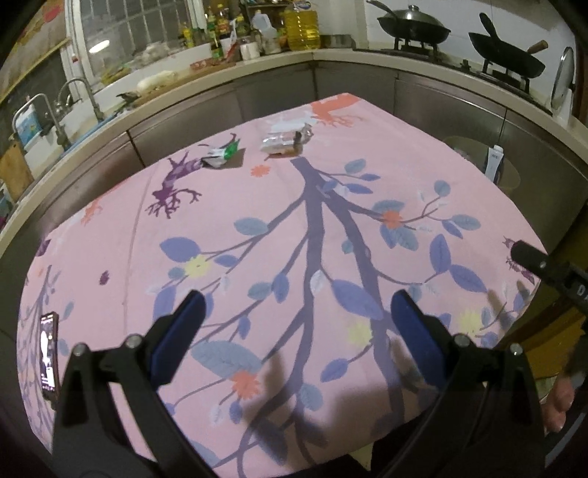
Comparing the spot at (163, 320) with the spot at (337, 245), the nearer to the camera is the spot at (163, 320).
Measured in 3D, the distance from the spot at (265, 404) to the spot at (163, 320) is 131 mm.
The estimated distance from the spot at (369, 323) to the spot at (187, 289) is 189 mm.
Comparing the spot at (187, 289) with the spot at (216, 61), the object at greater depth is the spot at (216, 61).
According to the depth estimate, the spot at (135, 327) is 193 mm from the camera.
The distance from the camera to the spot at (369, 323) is 185 mm.
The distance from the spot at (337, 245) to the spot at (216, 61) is 1170 mm.
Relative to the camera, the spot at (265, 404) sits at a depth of 150 mm.
